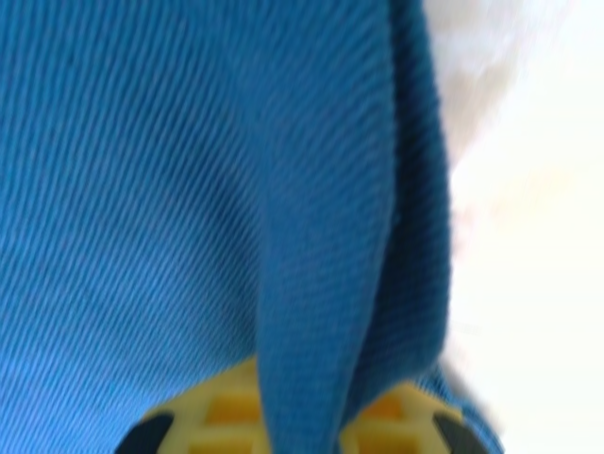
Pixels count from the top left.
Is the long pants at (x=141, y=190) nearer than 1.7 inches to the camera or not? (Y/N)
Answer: N
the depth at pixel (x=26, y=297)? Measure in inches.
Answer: 3
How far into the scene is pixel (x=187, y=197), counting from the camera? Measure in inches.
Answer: 3
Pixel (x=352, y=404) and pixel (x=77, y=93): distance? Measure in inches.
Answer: 3
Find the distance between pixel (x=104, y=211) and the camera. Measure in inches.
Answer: 3
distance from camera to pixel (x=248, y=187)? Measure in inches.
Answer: 3
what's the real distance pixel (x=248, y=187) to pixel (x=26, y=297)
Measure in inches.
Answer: 2
